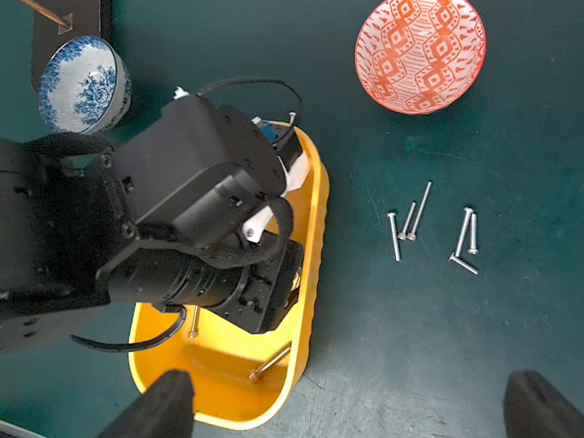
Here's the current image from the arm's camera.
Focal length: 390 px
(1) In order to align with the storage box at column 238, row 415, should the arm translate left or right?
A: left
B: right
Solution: A
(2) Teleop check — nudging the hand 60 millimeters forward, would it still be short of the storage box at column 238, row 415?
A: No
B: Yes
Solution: B
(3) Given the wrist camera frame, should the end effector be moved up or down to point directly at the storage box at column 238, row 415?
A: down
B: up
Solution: A
